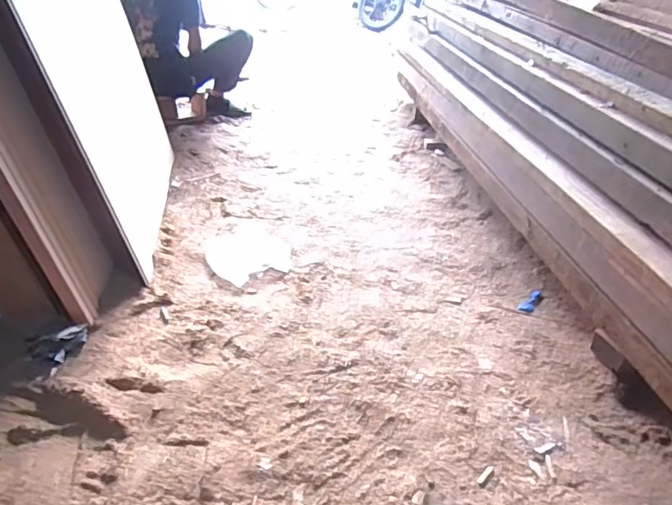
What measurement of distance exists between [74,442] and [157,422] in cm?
15.0

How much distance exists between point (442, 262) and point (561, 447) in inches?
26.56

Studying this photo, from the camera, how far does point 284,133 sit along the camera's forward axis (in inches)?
91.02

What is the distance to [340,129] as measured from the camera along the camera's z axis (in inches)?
95.35

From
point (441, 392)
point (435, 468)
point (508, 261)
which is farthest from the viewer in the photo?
point (508, 261)

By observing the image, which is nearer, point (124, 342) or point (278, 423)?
point (278, 423)

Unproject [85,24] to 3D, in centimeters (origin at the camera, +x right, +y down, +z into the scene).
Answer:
(-73.3, -66.8, 150.0)

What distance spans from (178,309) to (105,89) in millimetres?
788

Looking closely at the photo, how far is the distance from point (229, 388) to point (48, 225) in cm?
51.7

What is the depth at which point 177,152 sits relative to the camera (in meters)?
2.040

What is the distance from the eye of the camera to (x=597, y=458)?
1.011m

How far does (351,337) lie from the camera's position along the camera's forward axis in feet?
4.194

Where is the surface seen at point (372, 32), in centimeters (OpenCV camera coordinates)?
(17.2, -102.5, 238.3)

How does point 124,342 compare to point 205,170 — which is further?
point 205,170

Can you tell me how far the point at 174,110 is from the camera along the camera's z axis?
232.9 centimetres

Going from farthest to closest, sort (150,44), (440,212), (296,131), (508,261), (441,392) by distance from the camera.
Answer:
(296,131) > (150,44) > (440,212) > (508,261) > (441,392)

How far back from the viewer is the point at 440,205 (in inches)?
74.69

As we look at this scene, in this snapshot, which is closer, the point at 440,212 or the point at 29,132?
the point at 29,132

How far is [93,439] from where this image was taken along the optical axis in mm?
976

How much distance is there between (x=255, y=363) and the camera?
118.5 cm

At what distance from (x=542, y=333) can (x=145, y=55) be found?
1810 millimetres

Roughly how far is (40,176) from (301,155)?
3.939 feet

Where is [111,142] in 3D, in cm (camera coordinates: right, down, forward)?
(-73.3, -36.0, 167.0)
